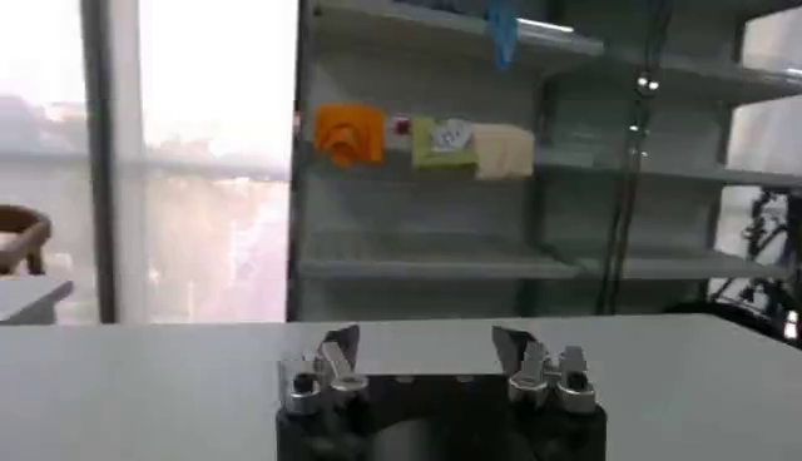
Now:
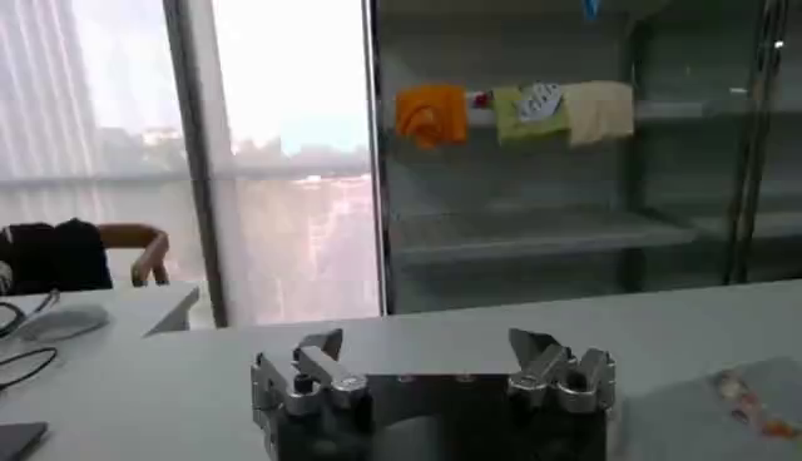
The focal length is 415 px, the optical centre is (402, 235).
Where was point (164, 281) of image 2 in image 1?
[41, 271]
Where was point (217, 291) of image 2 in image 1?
[107, 287]
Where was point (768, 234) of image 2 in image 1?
[635, 277]
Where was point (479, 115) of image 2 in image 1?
[397, 140]
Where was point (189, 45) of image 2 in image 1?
[107, 24]
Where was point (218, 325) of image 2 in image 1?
[103, 321]
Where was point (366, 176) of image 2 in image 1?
[286, 184]
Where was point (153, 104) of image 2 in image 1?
[55, 78]
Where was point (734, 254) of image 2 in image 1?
[606, 292]
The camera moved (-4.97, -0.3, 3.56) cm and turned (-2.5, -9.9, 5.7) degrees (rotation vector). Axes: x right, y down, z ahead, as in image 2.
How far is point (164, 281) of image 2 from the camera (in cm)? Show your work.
Same point in image 1: (41, 271)
Lens distortion: small
With the camera's turn undone = (41, 271) rotated by (2.5, 9.9, -5.7) degrees = (156, 278)
Disparity in x = 156 − 164 = -8 px, too small to triangulate
Depth ≈ 136.8 cm
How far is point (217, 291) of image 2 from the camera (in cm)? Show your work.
Same point in image 1: (107, 287)
Lens distortion: small
With the camera's turn undone = (107, 287) rotated by (2.5, 9.9, -5.7) degrees = (210, 287)
Disparity in x = 210 − 217 = -7 px, too small to triangulate
Depth ≈ 172.8 cm
